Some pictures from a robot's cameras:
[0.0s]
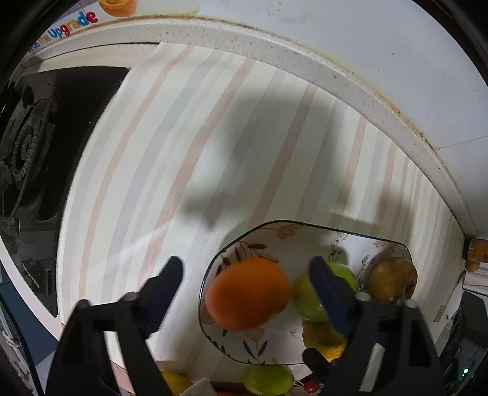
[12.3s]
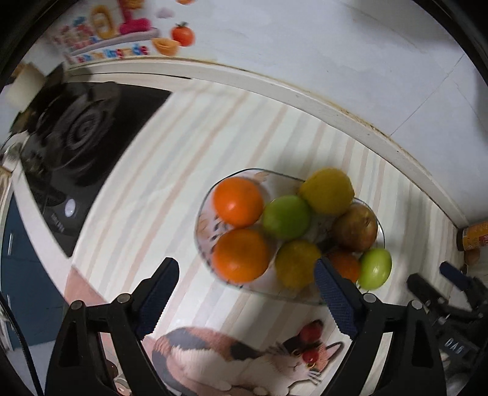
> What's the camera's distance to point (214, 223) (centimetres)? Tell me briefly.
The camera is separated from point (214, 223) by 24.1 cm.
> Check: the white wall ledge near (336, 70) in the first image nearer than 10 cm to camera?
no
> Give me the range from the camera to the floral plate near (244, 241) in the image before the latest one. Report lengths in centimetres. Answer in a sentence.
The depth of the floral plate near (244, 241) in the image before the latest one is 14.9 cm.
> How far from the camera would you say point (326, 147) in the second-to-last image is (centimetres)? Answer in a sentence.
Point (326, 147) in the second-to-last image appears at a camera distance of 18.4 cm.
